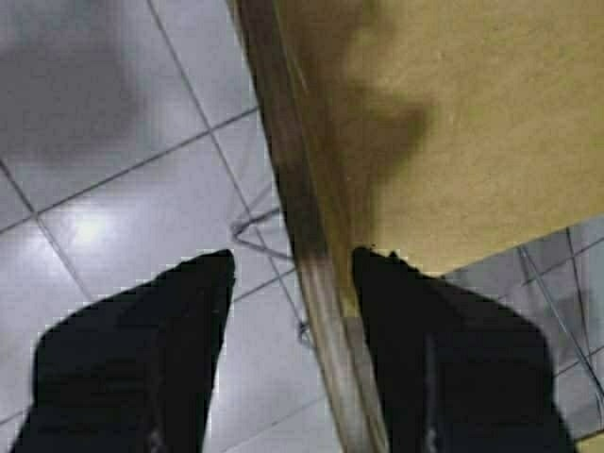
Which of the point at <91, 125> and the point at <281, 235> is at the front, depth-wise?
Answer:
point at <91, 125>
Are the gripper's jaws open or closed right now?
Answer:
The gripper is open, with a clear gap between its two dark jaws.
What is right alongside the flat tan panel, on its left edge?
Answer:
A long brown wooden bar runs along the left edge of the tan panel.
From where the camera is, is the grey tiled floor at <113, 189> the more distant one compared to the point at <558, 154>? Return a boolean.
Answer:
True
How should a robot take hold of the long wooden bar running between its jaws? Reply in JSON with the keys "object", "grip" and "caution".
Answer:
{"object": "long wooden bar", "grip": "close the jaws evenly on both sides of the bar", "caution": "avoid scraping or catching the tan panel beside it"}
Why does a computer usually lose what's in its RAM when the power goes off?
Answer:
Ordinary RAM is volatile, so it needs constant power to hold its data.
